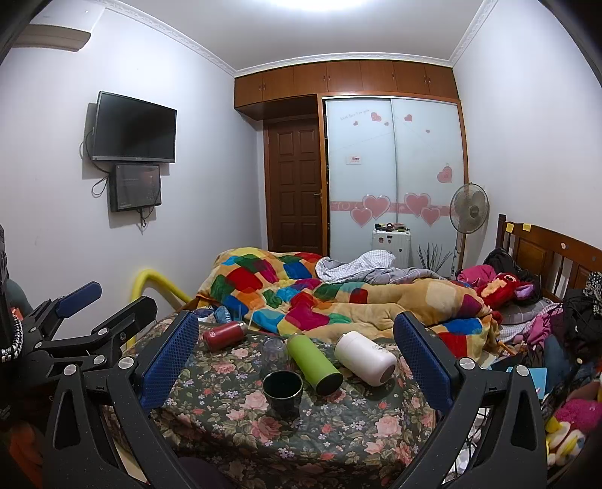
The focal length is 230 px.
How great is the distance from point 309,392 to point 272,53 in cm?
275.7

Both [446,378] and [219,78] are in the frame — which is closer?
[446,378]

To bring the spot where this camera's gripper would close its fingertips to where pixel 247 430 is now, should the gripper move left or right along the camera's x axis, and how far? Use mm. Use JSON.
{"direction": "left", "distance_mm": 89}

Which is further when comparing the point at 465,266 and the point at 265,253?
the point at 465,266

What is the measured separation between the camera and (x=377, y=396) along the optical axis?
39.2 centimetres

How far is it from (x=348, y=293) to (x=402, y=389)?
1.996 ft

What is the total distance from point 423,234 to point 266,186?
2081 mm

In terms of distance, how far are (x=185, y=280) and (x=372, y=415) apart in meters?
1.798

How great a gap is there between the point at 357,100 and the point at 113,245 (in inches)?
97.36

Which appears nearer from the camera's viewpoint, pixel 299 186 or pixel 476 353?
pixel 476 353

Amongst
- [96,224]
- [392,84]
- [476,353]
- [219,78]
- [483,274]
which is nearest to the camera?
[476,353]

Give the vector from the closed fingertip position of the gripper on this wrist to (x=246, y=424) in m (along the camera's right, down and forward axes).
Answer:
(-0.091, 0.301, 0.217)

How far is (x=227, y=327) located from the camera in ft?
1.960

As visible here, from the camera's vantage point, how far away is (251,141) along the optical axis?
284.5 cm

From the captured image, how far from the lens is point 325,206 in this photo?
231.6 cm

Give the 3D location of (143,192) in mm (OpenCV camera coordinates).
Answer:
(-968, -367, 1247)

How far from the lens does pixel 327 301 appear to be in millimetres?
1008

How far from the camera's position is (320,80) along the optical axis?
78.26 inches

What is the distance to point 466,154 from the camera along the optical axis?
1.738 metres

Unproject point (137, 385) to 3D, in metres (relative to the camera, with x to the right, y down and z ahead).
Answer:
(-0.059, 0.052, 0.062)

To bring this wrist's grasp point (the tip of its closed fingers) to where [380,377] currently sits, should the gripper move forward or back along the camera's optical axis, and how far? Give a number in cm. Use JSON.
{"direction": "forward", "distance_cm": 26.1}

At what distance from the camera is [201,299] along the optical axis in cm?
110.4

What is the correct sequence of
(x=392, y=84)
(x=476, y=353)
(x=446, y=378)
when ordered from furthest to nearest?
(x=392, y=84)
(x=476, y=353)
(x=446, y=378)

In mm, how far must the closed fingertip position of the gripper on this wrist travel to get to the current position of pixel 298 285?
1026

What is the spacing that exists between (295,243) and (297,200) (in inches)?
22.85

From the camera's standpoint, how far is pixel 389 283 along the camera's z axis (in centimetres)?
95.8

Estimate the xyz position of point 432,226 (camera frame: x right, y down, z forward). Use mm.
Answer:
(1399, -223, 2034)
